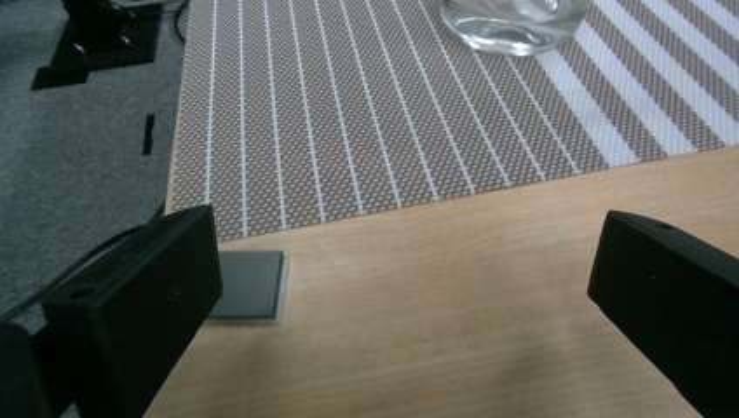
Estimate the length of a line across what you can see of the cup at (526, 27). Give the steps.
Real span ≈ 5.8 cm
Opposite edges: (450, 27), (576, 27)
Span in pixels = 576 − 450 = 126 px
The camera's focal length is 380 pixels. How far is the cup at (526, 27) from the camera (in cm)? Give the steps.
Distance from the camera = focal length × real span / span in pixels = 380 × 5.8 / 126 = 17.5 cm
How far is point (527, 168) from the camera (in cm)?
13.4
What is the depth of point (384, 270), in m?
0.116
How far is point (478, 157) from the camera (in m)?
0.137
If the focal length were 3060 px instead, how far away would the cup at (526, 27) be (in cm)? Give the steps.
Distance from the camera = focal length × real span / span in pixels = 3060 × 5.8 / 126 = 140.9 cm
